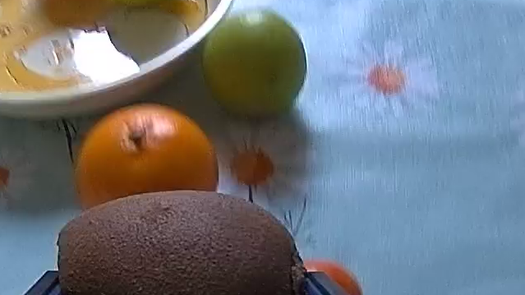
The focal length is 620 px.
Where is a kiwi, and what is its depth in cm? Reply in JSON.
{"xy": [188, 287], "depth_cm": 12.1}
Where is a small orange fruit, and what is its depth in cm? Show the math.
Location: (147, 146)
Edges: (76, 161), (210, 143)
Size in the image = √((210 − 76)² + (161 − 143)²) = 135 px
Physical size ≈ 5.7 cm
Distance = focal length × physical size ÷ size in the image = 620 × 5.7 ÷ 135 = 26.2 cm
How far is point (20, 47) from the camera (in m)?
0.366
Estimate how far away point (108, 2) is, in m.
0.387
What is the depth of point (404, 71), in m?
0.329
